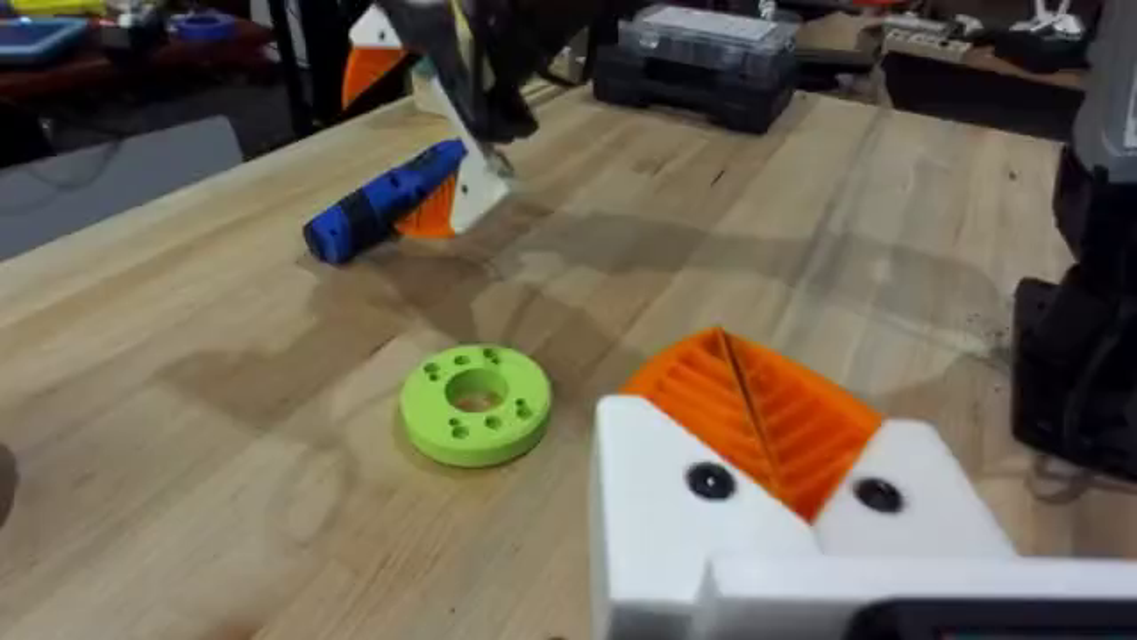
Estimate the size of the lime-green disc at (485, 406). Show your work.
Actual size ≈ 8.5 cm
Endpoints: (402, 406), (549, 406)
Size in pixels = 549 - 402 = 147 px
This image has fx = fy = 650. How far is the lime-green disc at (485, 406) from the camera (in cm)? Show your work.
Distance = focal length × actual size / size in pixels = 650 × 8.5 / 147 = 37.6 cm
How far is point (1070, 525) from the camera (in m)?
0.347
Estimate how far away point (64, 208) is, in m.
1.305
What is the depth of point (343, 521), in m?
0.333
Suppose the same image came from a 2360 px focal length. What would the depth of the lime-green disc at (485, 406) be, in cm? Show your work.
Distance = focal length × actual size / size in pixels = 2360 × 8.5 / 147 = 136.5 cm
